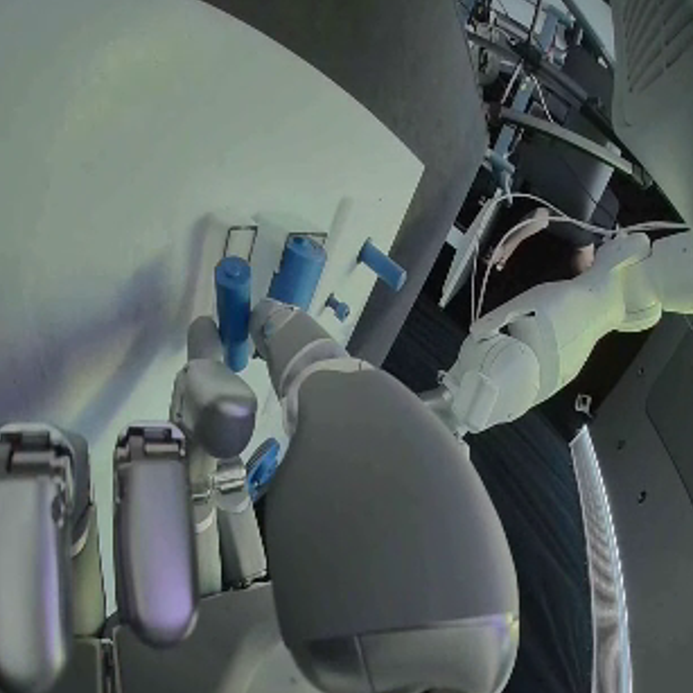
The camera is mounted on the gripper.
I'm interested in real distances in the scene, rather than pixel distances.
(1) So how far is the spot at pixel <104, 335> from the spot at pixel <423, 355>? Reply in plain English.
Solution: Between the spot at pixel <104, 335> and the spot at pixel <423, 355>, the distance is 212.4 cm.
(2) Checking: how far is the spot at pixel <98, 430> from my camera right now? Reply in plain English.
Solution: The spot at pixel <98, 430> sits 10.9 cm from the camera.
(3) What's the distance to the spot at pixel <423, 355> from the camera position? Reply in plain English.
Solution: In this image, the depth of the spot at pixel <423, 355> is roughly 212.4 cm.
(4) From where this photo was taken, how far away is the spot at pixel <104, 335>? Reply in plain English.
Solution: The spot at pixel <104, 335> appears at a camera distance of 9.6 cm.
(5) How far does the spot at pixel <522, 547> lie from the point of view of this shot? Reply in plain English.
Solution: Seen from the camera, the spot at pixel <522, 547> lies at a depth of 136.9 cm.
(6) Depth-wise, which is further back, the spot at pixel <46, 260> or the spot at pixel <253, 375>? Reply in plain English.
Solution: For the spot at pixel <46, 260> versus the spot at pixel <253, 375>, the deeper object is the spot at pixel <253, 375>.
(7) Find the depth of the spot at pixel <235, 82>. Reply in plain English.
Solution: The range from the camera to the spot at pixel <235, 82> is 10.0 cm.
